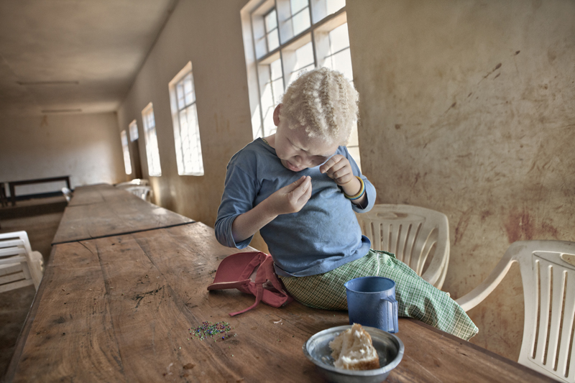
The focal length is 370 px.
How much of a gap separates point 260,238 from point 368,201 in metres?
2.92

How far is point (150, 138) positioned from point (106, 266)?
8418mm

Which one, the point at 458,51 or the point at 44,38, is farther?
the point at 44,38

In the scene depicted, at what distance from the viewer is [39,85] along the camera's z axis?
9008mm

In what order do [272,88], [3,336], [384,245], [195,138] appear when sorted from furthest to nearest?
[195,138] → [272,88] → [3,336] → [384,245]

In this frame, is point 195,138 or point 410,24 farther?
point 195,138

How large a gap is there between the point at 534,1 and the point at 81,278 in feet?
6.40

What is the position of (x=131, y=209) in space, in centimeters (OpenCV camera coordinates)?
(-144, 17, 345)

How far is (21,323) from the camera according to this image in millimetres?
2574

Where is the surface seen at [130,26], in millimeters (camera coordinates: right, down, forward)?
(-2551, -2685, 6039)

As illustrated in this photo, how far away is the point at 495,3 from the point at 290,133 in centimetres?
116

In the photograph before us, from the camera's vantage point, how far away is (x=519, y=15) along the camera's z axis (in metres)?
1.40

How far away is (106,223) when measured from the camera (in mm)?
2754

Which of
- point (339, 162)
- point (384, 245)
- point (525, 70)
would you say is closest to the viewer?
point (339, 162)

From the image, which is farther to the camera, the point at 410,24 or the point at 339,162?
the point at 410,24

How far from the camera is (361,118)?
223cm

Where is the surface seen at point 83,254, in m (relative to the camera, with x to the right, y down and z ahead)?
(-0.98, 0.30, 1.78)

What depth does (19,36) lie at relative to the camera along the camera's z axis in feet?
19.3

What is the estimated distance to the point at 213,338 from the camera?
840mm

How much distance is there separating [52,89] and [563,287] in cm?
1125

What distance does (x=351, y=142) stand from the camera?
2633 mm

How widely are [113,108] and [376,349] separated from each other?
47.6 ft

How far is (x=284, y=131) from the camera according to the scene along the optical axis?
3.05 ft
